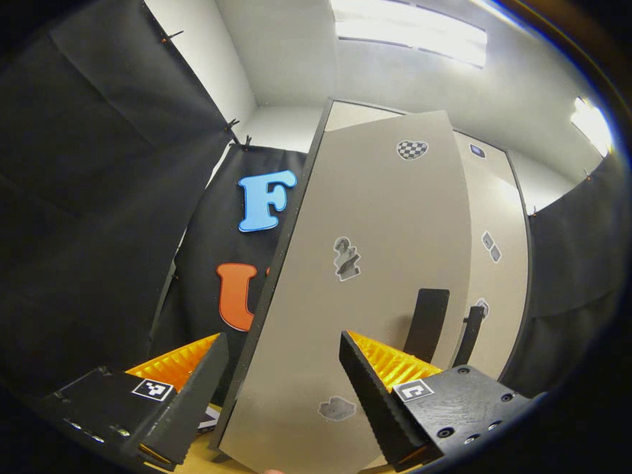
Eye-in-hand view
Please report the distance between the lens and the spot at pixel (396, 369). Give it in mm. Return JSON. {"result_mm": 92}
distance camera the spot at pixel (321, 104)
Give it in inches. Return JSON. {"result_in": 80.0}
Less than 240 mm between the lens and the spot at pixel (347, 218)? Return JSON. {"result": false}
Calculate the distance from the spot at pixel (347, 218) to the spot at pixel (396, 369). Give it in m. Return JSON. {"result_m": 0.257}
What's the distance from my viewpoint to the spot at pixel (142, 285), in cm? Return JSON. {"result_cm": 65.3}
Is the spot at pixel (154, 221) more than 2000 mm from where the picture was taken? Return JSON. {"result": false}
